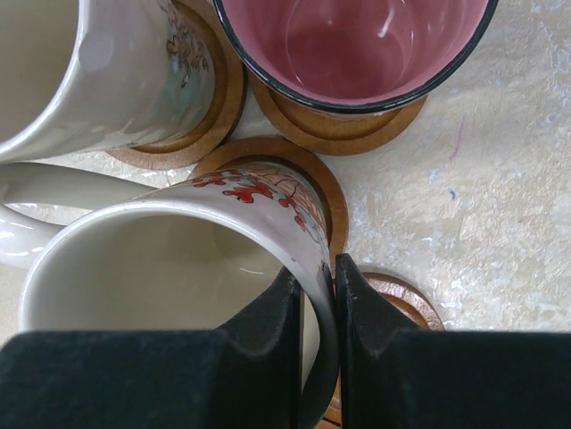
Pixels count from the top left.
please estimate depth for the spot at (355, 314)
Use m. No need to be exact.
Close to 0.09 m.
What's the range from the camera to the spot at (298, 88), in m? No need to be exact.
Around 0.12 m.
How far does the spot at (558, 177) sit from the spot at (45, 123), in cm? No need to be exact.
Around 27 cm, point to point.
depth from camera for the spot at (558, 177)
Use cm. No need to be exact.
Close to 23 cm.
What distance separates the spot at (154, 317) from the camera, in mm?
Somewhere near 166 mm.
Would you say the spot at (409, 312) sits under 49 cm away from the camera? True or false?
true
